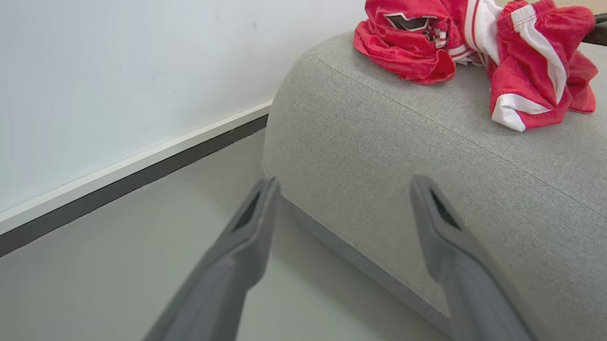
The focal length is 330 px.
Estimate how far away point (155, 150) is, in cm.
58.0
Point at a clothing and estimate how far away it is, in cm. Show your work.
Position in the image: (435, 27)
Endpoints: (356, 29), (594, 76)
Size in pixels = sqrt((594 - 356)^2 + (76 - 29)^2) = 243 px
True size ≈ 29.1 cm
Depth = focal length * true size / size in pixels = 330 * 29.1 / 243 = 39.5 cm
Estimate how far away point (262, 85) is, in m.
0.74
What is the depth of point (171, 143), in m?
0.60
